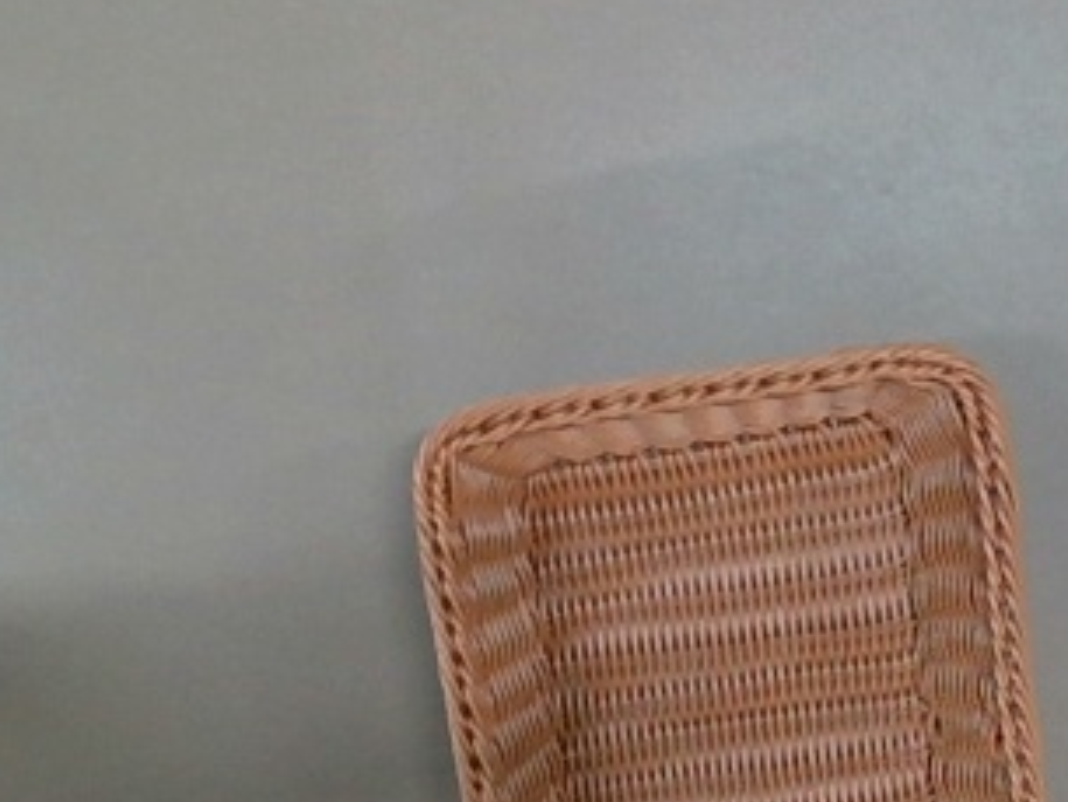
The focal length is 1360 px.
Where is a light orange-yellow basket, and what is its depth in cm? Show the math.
Position in the image: (730, 593)
Edge pixels: (467, 797), (1032, 717)
Span in the image = √((1032 - 467)² + (797 - 717)²) = 571 px
Physical span ≈ 24.1 cm
Depth = focal length × physical span / span in the image = 1360 × 24.1 / 571 = 57.4 cm
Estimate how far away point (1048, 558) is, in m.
0.62
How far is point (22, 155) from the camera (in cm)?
59.1
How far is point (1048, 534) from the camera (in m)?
0.62
